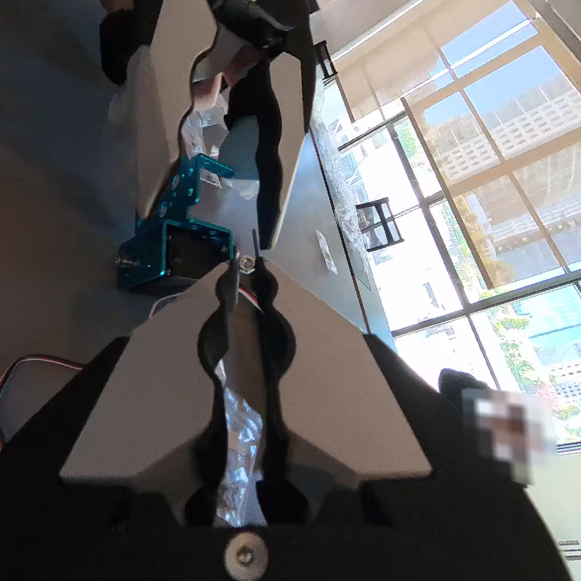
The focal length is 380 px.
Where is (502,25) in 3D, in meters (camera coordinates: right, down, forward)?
(2.122, -2.693, 4.149)

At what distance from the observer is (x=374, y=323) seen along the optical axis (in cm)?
65.8

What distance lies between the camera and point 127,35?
0.152 m

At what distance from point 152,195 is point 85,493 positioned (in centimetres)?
11.6

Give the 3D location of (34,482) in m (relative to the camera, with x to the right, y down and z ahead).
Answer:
(-0.043, 0.032, 0.058)

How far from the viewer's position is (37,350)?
131 mm

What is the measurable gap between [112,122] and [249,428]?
0.205m

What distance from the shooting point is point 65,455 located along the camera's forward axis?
6.3 cm

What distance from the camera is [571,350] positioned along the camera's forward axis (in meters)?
3.136

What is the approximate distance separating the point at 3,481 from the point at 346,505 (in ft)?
0.186

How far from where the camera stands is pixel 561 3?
3749 millimetres

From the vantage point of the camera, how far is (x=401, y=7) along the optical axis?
4.729 meters

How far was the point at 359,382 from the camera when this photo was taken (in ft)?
0.274

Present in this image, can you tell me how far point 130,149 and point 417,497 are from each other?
239mm

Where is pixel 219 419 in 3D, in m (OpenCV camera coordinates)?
(-0.014, 0.025, 0.072)

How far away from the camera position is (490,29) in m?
4.202
